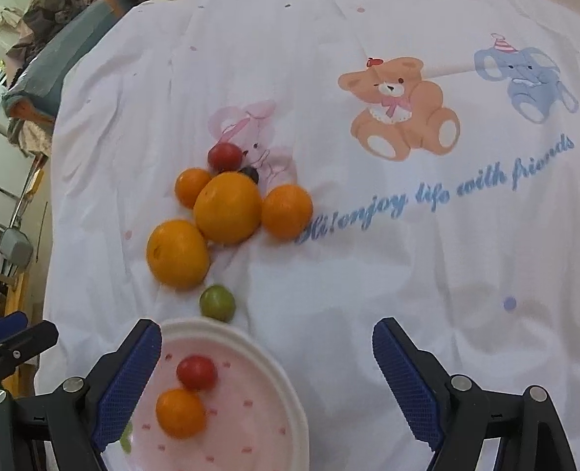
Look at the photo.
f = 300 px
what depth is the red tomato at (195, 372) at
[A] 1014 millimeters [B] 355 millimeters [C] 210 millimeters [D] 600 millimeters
C
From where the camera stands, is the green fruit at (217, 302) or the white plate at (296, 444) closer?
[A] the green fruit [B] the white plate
B
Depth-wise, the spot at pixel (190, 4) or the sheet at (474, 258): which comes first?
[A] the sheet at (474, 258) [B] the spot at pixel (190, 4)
A
